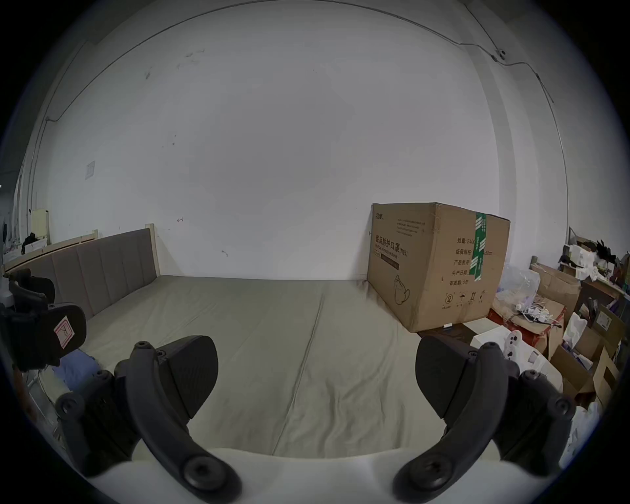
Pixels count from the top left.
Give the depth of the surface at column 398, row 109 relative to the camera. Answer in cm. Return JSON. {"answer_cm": 93.5}
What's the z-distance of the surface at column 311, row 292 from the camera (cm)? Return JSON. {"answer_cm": 98.2}
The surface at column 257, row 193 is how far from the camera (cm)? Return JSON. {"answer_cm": 103.7}
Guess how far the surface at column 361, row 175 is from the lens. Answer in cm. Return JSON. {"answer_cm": 105.2}
